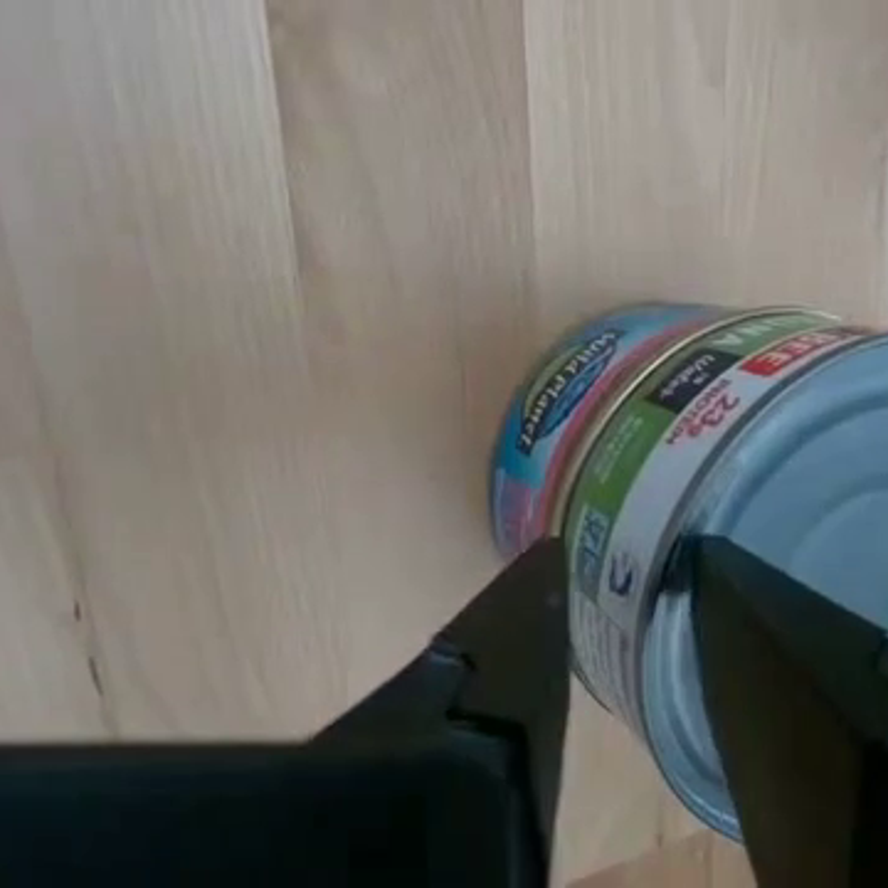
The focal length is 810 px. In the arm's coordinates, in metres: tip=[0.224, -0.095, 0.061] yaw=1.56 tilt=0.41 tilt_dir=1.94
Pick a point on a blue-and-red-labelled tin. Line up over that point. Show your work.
Blue-and-red-labelled tin: pixel (590, 366)
Spot straight below the gripper: (592, 553)
Gap right in the image ≈ 0.015 m
Gap up in the image ≈ 0.022 m
Image right, in the arm's axes = (cos(yaw), sin(yaw)) = (cos(1.56), sin(1.56)) = (0.011, 1.000)
Image up, in the arm's axes = (-sin(yaw), cos(yaw)) = (-1.000, 0.011)
Move = gap right * image right + gap up * image up = 0.015 * (0.011, 1.000) + 0.022 * (-1.000, 0.011) = (-0.022, 0.015) m
New position = tip + move = (0.224, -0.095) + (-0.022, 0.015) = (0.202, -0.080) m
Length of the move = sqrt((-0.022)^2 + 0.015^2) = 0.027 m
Lined up already (within 0.02 m)? 0.027 >= 0.02, so no
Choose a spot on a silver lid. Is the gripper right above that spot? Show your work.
Silver lid: pixel (886, 482)
Spot straight below the gripper: (592, 553)
Gap right in the image ≈ 0.044 m
Gap up in the image ≈ 0.008 m
Image right, in the arm's axes = (cos(yaw), sin(yaw)) = (cos(1.56), sin(1.56)) = (0.011, 1.000)
Image up, in the arm's axes = (-sin(yaw), cos(yaw)) = (-1.000, 0.011)
Move = gap right * image right + gap up * image up = 0.044 * (0.011, 1.000) + 0.008 * (-1.000, 0.011) = (-0.008, 0.044) m
New position = tip + move = (0.224, -0.095) + (-0.008, 0.044) = (0.216, -0.051) m
Length of the move = sqrt((-0.008)^2 + 0.044^2) = 0.045 m
Lined up (within 0.02 m)? 0.045 >= 0.02, so no
